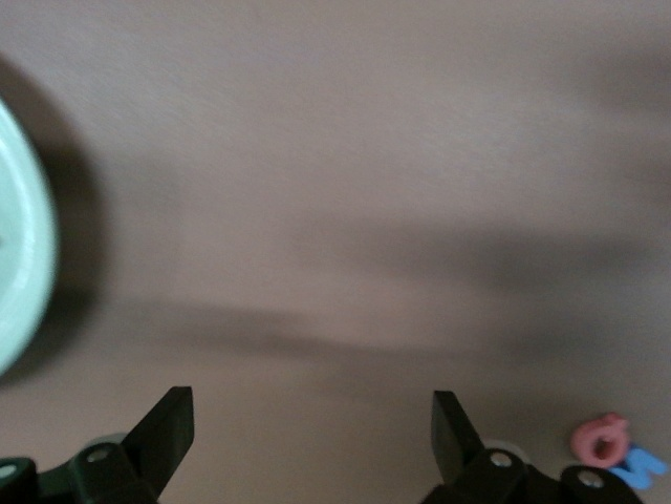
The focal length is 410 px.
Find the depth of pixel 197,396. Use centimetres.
24 centimeters
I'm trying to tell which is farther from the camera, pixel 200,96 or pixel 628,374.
Pixel 628,374
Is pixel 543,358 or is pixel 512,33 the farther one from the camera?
Pixel 543,358
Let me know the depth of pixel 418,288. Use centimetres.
24 centimeters
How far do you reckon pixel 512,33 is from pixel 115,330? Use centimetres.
27 centimeters
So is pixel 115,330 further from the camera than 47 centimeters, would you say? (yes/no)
No
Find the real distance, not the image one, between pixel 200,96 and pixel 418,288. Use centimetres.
16 centimeters
